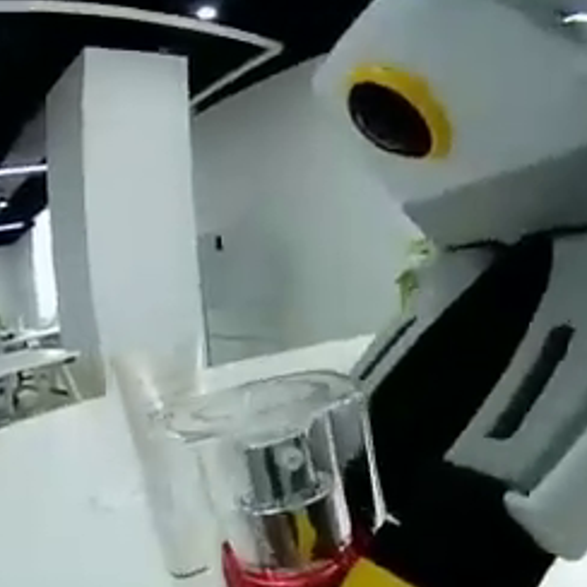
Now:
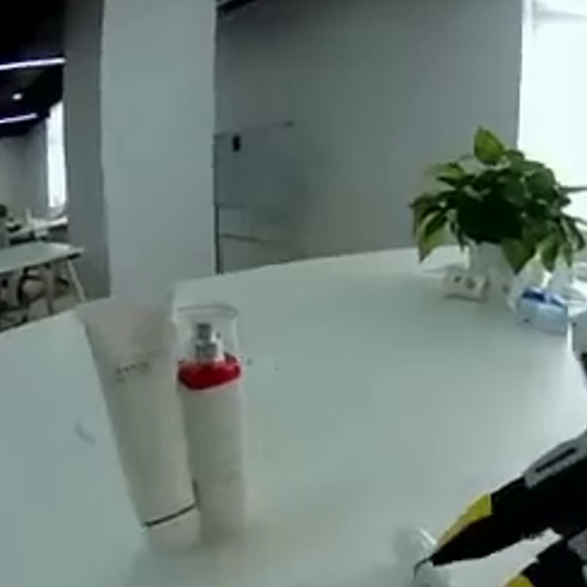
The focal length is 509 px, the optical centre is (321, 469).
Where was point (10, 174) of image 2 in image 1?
[1, 284]
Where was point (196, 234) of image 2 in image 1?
[186, 334]
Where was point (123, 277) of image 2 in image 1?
[119, 376]
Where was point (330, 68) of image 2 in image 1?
[301, 159]
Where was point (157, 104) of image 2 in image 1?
[139, 206]
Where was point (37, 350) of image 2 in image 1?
[37, 440]
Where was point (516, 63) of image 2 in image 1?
hidden
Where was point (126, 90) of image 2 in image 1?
[108, 192]
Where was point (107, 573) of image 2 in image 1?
out of view
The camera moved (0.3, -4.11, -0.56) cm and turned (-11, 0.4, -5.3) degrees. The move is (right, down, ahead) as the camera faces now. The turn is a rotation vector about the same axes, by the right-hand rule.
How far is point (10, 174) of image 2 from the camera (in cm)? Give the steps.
Same point in image 1: (1, 284)
Lens distortion: too large to triangulate
Depth: about 444.7 cm
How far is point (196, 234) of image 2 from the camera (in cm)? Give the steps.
Same point in image 1: (186, 334)
Lens distortion: too large to triangulate
Depth: about 256.5 cm
